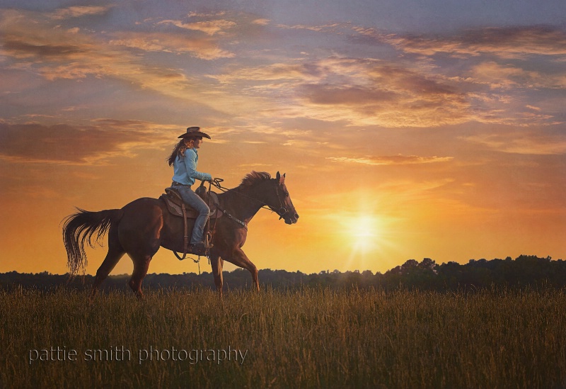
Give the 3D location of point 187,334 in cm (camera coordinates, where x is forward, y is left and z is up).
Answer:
(921, 146, -215)

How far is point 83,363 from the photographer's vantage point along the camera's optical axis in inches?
301

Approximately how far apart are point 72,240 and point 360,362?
858 cm

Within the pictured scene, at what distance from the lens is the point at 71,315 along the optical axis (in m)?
11.4

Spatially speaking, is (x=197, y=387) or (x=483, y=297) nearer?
(x=197, y=387)

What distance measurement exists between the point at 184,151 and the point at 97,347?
5.37m

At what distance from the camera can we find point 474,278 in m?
29.2

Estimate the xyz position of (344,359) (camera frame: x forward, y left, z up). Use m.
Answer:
(7.93, -0.81, -2.18)

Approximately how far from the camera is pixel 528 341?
9.12 metres

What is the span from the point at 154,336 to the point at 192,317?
1.36 metres

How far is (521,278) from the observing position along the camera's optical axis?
29281 millimetres

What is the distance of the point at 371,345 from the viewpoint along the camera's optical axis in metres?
8.76

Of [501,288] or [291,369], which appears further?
[501,288]

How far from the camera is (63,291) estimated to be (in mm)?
14531

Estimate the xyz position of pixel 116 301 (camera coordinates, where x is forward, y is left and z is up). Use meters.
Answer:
(12.50, 3.47, -2.22)

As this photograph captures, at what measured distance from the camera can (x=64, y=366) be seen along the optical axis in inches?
314

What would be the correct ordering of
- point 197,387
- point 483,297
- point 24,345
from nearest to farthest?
point 197,387
point 24,345
point 483,297

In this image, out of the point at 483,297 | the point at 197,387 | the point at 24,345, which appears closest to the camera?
the point at 197,387

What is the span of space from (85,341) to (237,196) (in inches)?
250

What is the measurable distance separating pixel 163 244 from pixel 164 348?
17.9 ft

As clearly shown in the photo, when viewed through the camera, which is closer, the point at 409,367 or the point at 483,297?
the point at 409,367

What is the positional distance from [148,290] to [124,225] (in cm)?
196

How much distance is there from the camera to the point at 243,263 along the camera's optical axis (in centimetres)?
1423
